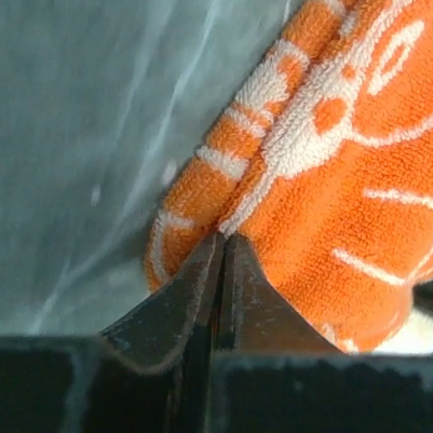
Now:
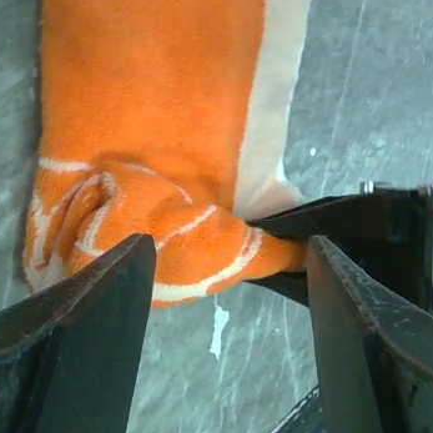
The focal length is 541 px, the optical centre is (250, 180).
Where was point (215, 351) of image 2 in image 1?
hidden
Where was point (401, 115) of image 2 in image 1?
out of view
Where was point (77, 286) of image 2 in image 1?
on the gripper
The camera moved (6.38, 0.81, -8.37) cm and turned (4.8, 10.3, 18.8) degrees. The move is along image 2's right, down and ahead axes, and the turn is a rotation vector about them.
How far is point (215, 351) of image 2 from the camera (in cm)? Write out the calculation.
In image 1: hidden, so can't triangulate
Depth ≈ 36.0 cm
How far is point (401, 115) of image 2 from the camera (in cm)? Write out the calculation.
In image 1: out of view, so can't triangulate
Depth ≈ 54.1 cm
